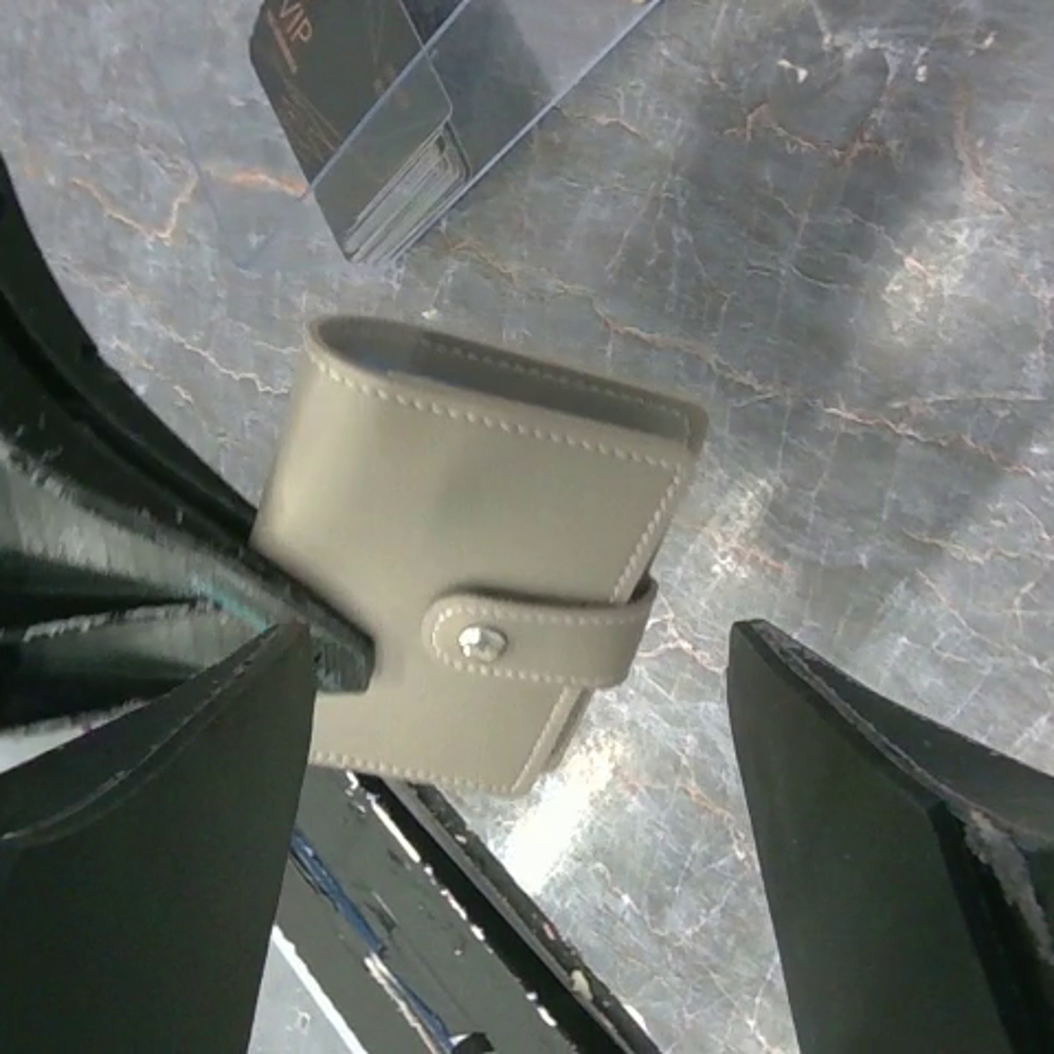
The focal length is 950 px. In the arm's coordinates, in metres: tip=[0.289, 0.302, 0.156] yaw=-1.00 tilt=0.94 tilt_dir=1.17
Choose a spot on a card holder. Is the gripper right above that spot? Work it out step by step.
Card holder: at (477, 477)
Going straight down, the gripper lands at: (849, 525)
Error right in the picture ≈ -0.024 m
Error up in the picture ≈ 0.022 m
Picture right, in the arm's axes = (cos(yaw), sin(yaw)) = (cos(-1.00), sin(-1.00)) = (0.540, -0.841)
Picture up, in the arm's axes = (-sin(yaw), cos(yaw)) = (0.841, 0.540)
Move = error right * picture right + error up * picture up = -0.024 * (0.540, -0.841) + 0.022 * (0.841, 0.540) = (0.006, 0.032) m
Target = tip + move = (0.289, 0.302) + (0.006, 0.032) = (0.295, 0.334) m
Distance to move = sqrt(0.006^2 + 0.032^2) = 0.033 m
Lined up (within 0.02 m)? 0.033 >= 0.02, so no
